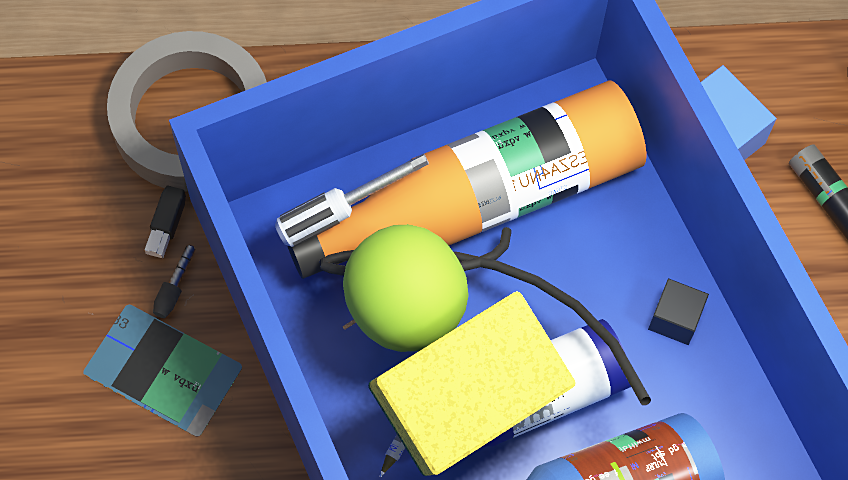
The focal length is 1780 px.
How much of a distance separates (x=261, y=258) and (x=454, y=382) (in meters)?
0.205

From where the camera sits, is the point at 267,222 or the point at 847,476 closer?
the point at 847,476

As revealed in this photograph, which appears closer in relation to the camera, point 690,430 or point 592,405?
point 690,430

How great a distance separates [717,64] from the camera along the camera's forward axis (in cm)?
120.6

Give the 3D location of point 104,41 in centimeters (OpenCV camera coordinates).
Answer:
(-39.4, -24.5, 220.1)

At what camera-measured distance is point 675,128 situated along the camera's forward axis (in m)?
1.103

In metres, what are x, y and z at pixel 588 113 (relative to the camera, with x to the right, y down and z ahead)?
(0.103, -0.080, 1.121)

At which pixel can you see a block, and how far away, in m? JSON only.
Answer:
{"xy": [678, 311], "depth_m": 1.107}

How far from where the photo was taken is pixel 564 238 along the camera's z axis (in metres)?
1.154

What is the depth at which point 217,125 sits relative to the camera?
1057 mm

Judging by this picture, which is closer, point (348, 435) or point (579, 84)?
point (348, 435)

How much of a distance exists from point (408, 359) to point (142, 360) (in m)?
0.211

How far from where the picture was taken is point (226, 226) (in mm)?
1027

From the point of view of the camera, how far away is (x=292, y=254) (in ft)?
3.660

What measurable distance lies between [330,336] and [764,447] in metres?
0.279

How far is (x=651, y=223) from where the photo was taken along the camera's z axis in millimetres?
1158

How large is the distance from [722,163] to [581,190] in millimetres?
118

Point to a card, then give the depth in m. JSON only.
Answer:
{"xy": [163, 370], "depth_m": 1.118}

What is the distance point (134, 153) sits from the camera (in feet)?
3.769
